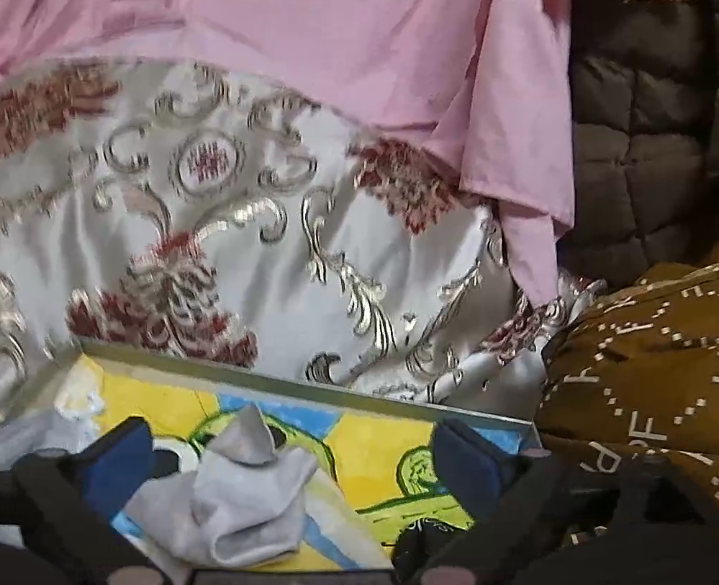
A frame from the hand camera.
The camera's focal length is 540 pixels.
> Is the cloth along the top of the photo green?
No, the cloth along the top is pink.
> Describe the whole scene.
A shiny silver-white fabric with dark red and metallic scroll patterns is spread out, with pink cloth above it. In front is a shallow, brightly painted box or tray with crumpled grey cloth over it, close to the gripper. On the right are a brown cloth with pale markings and a dark quilted item.
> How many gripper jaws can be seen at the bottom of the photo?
Two gripper jaws can be seen.
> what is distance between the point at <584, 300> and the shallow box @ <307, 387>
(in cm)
29.8
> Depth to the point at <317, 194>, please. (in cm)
41.9
